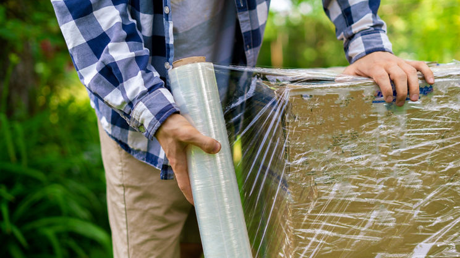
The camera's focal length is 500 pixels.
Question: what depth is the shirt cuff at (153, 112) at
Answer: around 936 mm

